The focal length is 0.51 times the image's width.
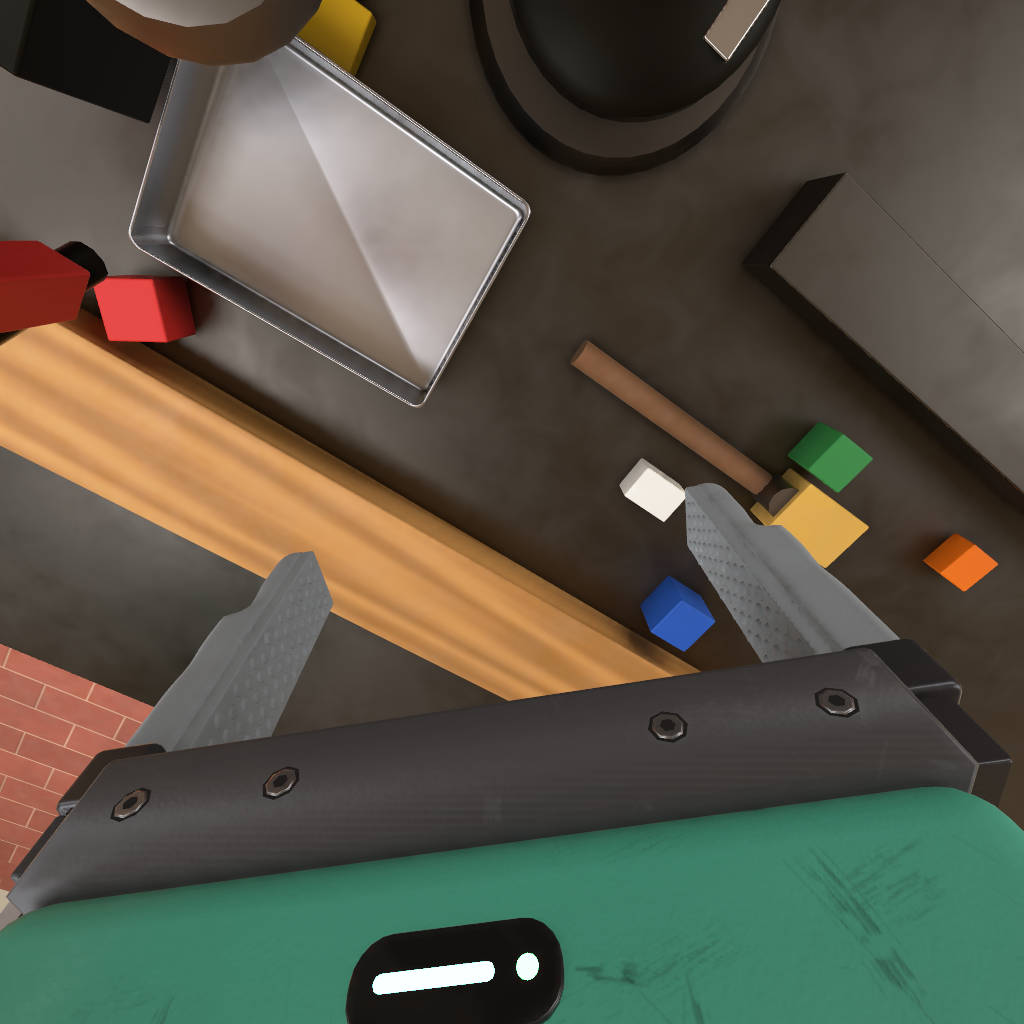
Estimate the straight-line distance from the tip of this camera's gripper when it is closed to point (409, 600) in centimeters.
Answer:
43.9

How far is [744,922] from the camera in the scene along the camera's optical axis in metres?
0.047

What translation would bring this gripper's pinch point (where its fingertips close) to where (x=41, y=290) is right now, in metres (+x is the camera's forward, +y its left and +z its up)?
(0.117, 0.241, 0.126)

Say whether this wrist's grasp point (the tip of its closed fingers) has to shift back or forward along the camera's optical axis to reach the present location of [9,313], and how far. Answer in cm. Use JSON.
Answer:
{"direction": "forward", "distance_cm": 10.6}

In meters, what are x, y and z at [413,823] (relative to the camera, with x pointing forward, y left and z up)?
(0.062, 0.011, -0.036)

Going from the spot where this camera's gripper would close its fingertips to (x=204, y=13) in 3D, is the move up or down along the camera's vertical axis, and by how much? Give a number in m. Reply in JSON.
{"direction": "up", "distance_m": 0.173}

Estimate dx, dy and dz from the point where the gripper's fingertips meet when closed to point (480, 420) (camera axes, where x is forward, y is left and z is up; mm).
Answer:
(384, 29, 103)

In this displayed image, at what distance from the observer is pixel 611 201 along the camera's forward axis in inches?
18.37

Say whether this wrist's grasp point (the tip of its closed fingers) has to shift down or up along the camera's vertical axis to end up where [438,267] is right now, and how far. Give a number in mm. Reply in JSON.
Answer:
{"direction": "up", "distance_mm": 228}

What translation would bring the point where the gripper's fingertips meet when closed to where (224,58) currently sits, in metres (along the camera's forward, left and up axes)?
(0.027, 0.098, 0.171)

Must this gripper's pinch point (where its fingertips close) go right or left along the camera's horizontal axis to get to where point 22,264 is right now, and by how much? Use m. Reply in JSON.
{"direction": "left", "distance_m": 0.244}

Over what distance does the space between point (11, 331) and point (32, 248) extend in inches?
1.90

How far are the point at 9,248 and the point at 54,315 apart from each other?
0.115ft

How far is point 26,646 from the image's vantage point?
65.9cm

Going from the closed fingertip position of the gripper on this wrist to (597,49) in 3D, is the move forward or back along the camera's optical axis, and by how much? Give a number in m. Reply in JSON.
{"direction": "forward", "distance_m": 0.178}

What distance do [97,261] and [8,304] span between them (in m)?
0.071

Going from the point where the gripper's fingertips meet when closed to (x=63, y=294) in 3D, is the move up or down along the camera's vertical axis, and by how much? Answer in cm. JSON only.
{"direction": "up", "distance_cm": 13.1}

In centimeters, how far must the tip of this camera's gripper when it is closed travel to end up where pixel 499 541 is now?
44.6

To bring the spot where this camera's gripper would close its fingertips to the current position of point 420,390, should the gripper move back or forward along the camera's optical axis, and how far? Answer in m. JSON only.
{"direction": "forward", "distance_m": 0.363}

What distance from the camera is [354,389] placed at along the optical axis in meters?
0.532
